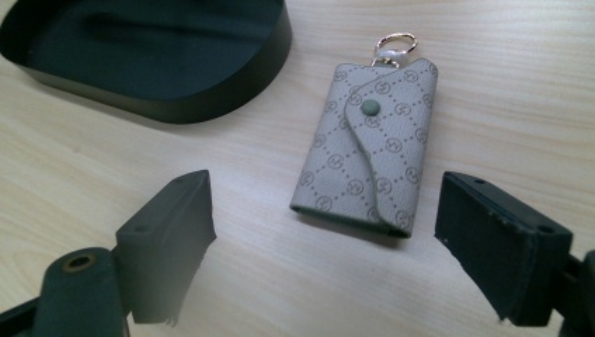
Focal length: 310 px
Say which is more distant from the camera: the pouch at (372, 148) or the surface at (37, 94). surface at (37, 94)
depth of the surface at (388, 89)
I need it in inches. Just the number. 7
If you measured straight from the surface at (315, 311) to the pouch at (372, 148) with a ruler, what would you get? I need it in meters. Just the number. 0.09
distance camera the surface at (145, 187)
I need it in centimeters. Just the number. 21
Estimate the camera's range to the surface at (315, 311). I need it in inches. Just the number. 6
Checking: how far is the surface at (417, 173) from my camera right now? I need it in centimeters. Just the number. 16
